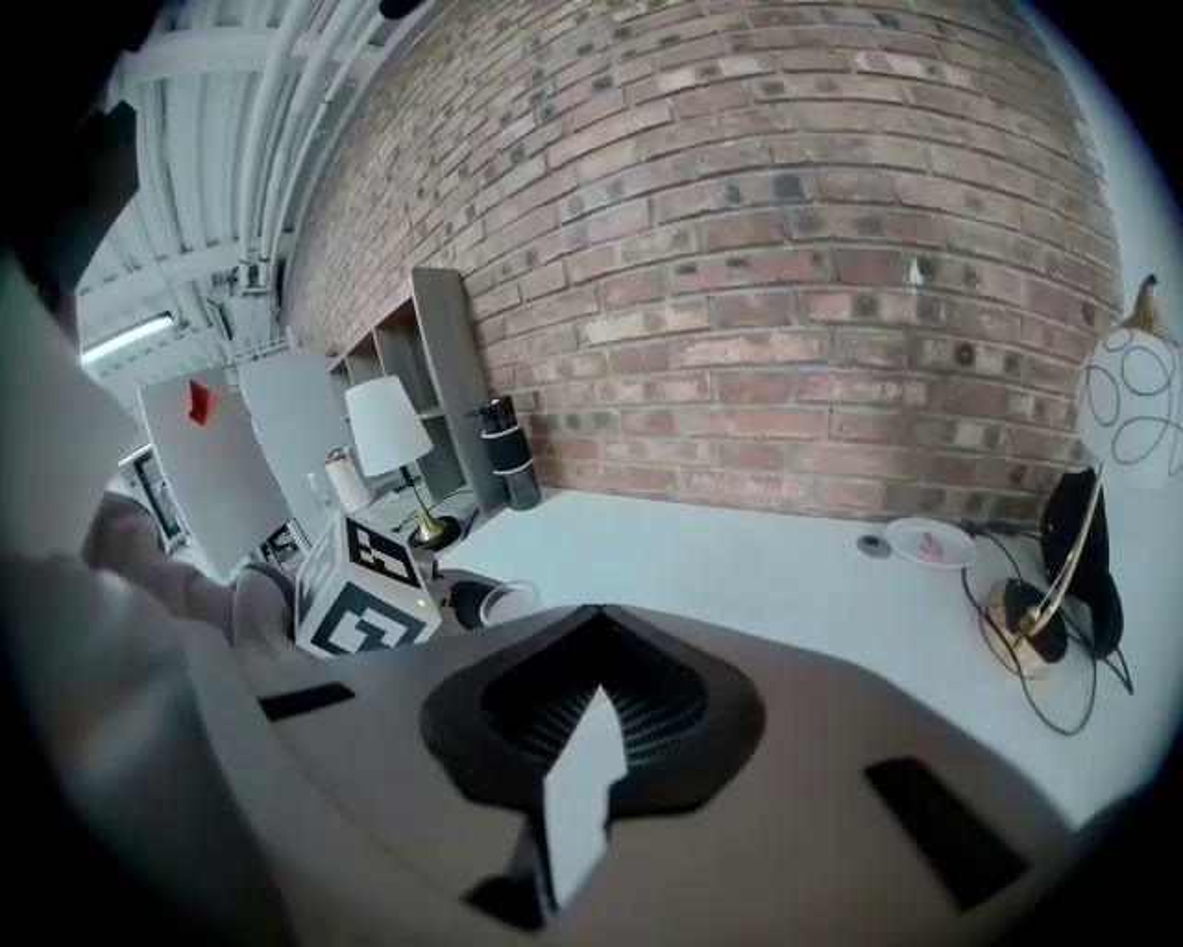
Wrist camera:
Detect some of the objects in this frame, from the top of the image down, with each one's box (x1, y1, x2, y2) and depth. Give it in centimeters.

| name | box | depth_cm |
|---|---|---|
| gray wooden shelf | [329, 268, 506, 516] | 50.4 |
| white lampshade lamp | [346, 377, 458, 549] | 45.7 |
| black cylindrical bottle | [477, 396, 542, 510] | 54.7 |
| white plate | [479, 581, 540, 627] | 23.9 |

